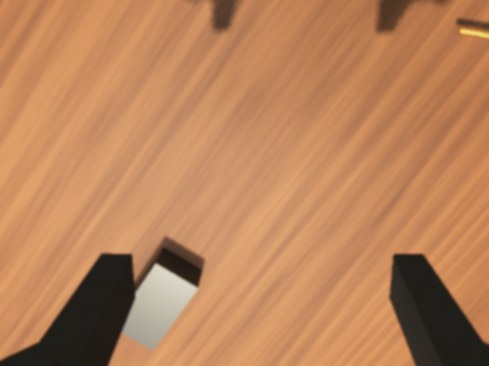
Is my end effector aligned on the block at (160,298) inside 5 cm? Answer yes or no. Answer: no
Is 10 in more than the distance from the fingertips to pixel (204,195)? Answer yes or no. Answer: yes
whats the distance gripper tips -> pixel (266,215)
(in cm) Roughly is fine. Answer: approx. 14 cm
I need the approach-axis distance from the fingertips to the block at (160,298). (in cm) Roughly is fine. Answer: approx. 12 cm
